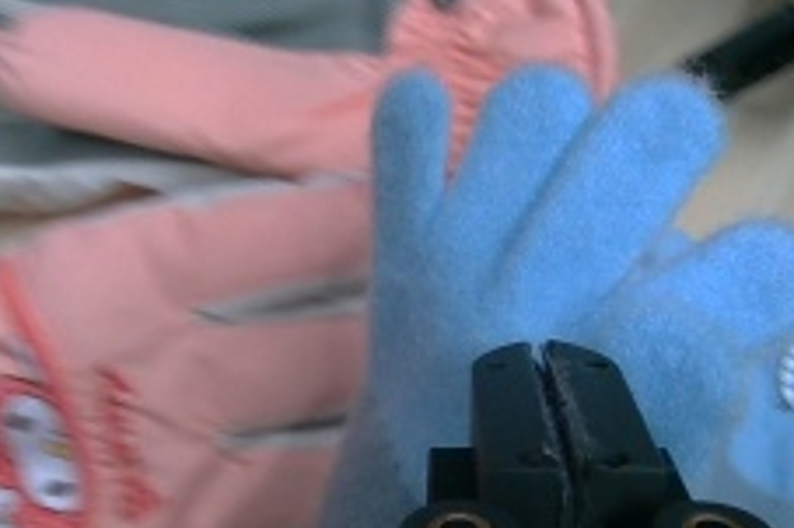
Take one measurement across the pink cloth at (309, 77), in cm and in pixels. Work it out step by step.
Actual size: about 15.4 cm
Endpoints: (21, 111), (615, 42)
Size in the image = sqrt((615 - 21)^2 + (111 - 42)^2) = 598 px
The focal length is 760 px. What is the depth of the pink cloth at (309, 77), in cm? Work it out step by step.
Distance from the camera = focal length * actual size / size in the image = 760 * 15.4 / 598 = 19.6 cm
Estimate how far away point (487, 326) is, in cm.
12.6
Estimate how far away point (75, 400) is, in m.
0.160
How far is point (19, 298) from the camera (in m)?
0.161
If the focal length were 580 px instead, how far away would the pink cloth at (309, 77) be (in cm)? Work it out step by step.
Distance from the camera = focal length * actual size / size in the image = 580 * 15.4 / 598 = 14.9 cm
